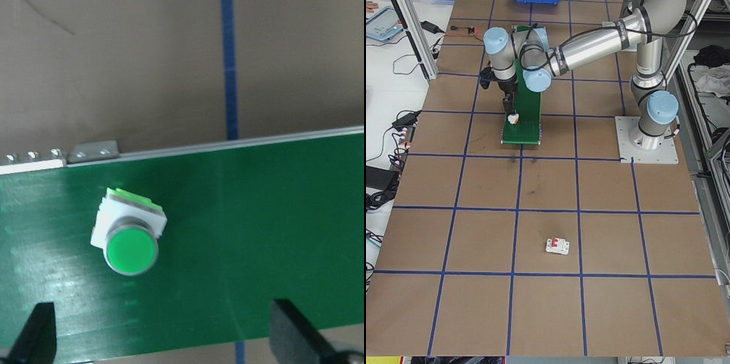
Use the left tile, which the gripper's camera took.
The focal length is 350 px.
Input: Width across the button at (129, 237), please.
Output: Around 3.0 centimetres.
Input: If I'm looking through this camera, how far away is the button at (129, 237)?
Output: Around 20.5 centimetres.
